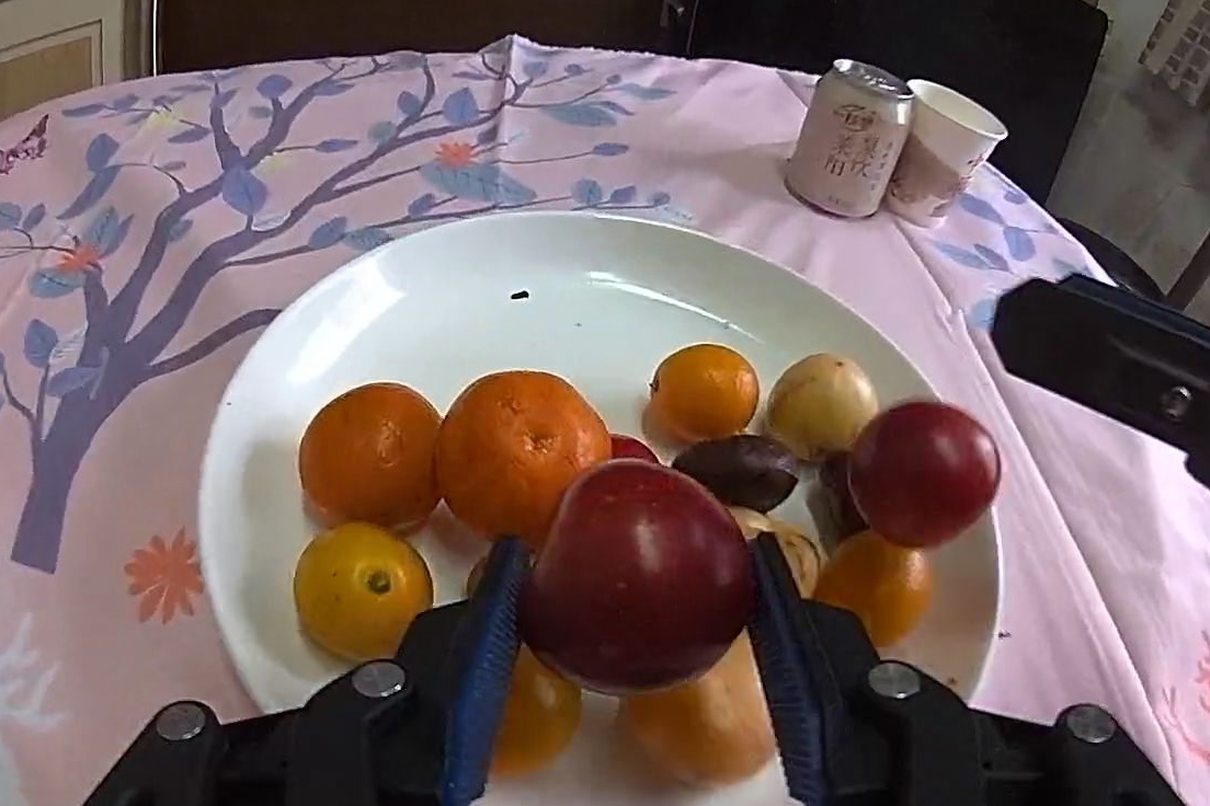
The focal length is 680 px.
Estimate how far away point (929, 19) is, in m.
1.012
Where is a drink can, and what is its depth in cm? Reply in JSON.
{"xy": [847, 154], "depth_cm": 37.3}
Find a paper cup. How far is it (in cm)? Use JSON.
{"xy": [951, 149], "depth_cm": 37.1}
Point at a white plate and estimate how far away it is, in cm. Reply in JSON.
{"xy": [535, 248], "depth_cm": 28.2}
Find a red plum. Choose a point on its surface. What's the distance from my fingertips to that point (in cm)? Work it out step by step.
Where the fingertips would meet: pixel (632, 563), depth ≈ 13.1 cm
Red plum: pixel (645, 598), depth ≈ 9.6 cm
Forward = object depth - fingertip depth = 9.6 - 13.1 = -3.5 cm
Right of the fingertips ≈ 0.2 cm
Down from the fingertips ≈ -0.4 cm
Straight-line distance = √(forward² + right² + down²) = √((-3.5)² + 0.2² + (-0.4)²) = 3.5 cm
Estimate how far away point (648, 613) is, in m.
0.096
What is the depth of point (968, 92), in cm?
113.1
